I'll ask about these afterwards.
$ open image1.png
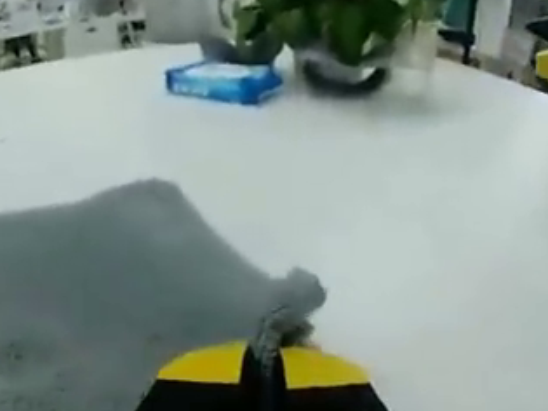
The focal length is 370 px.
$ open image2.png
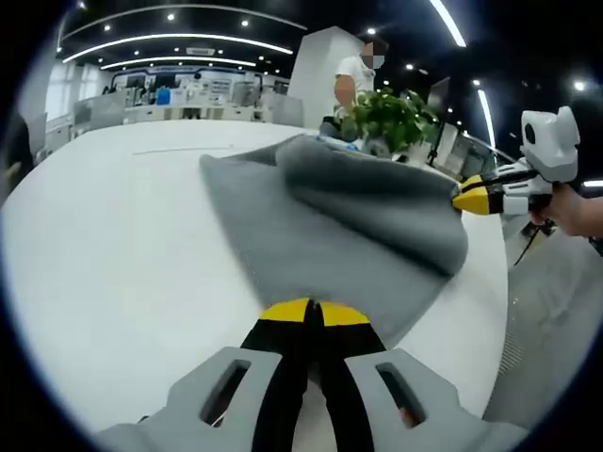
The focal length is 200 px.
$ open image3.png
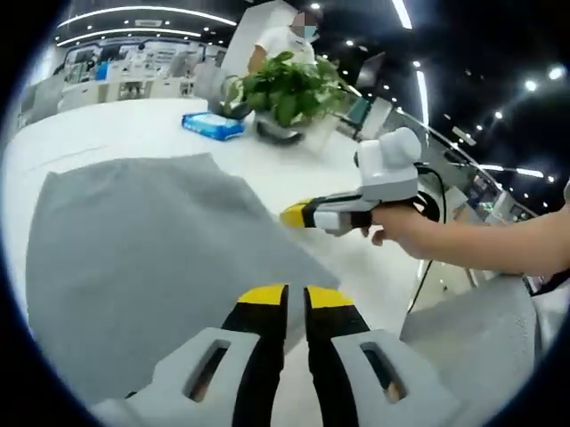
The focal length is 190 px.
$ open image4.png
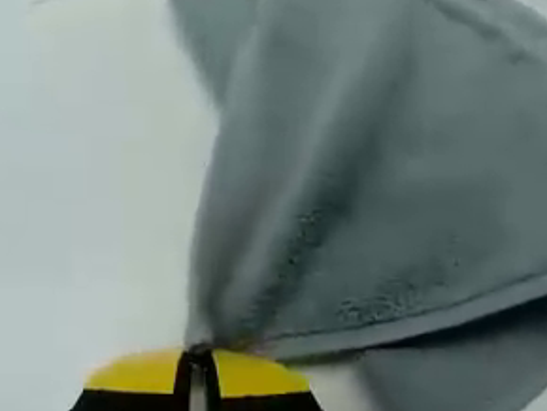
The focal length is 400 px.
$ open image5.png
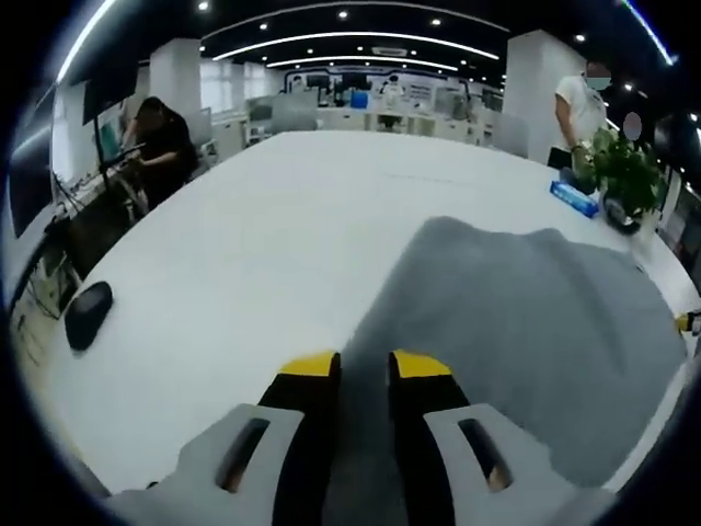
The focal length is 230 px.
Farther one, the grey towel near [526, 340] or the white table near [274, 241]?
The white table
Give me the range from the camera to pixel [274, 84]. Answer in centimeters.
Around 499.1 cm
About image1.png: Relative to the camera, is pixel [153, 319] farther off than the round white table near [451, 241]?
No
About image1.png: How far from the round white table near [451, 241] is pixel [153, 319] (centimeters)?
Around 22.9 cm
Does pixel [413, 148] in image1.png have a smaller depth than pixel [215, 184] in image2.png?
No
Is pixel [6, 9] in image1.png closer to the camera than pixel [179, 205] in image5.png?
No
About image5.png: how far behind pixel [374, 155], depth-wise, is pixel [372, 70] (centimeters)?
Around 408.6 cm
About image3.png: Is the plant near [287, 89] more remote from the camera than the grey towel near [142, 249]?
Yes
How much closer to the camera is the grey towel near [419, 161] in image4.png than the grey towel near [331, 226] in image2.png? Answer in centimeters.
2.9 cm
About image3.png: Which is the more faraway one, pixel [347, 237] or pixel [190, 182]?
Pixel [347, 237]
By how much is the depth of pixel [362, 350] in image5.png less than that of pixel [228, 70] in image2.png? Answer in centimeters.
401.9 cm
